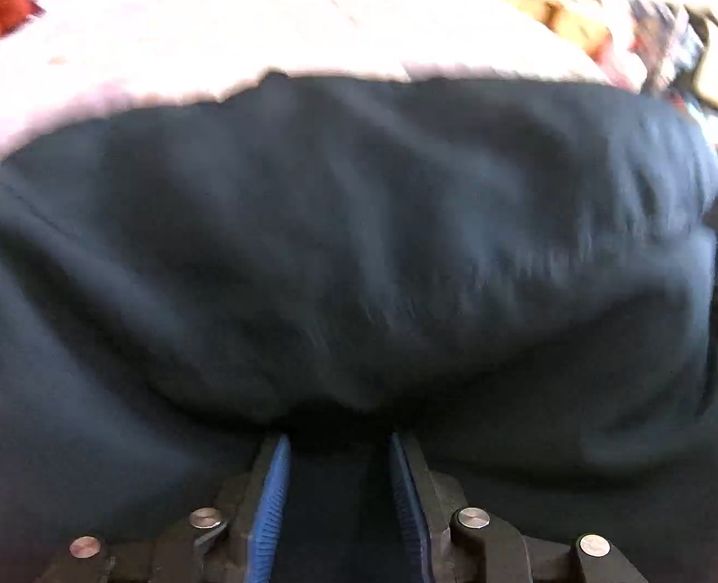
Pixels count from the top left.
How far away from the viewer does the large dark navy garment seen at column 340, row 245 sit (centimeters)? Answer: 12.0cm
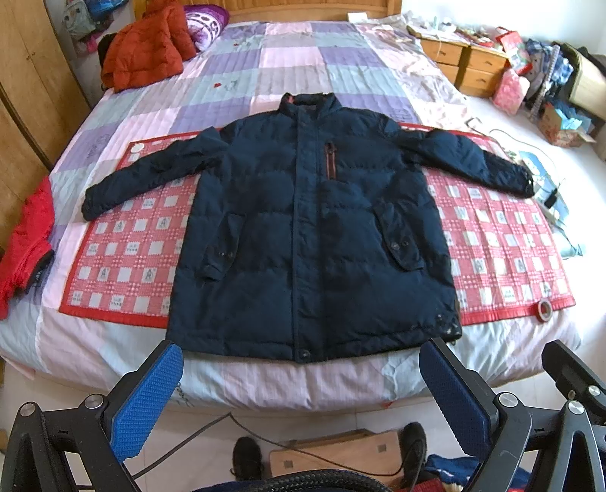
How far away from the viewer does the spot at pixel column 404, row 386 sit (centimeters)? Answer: 33.7cm
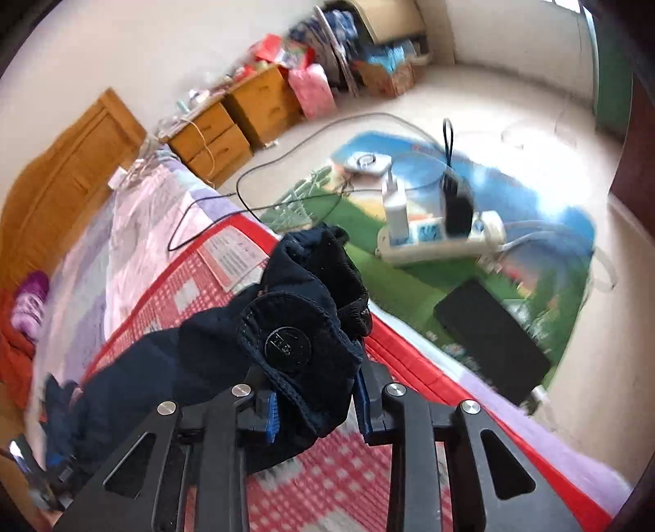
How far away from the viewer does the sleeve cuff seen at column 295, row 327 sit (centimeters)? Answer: 9.0cm
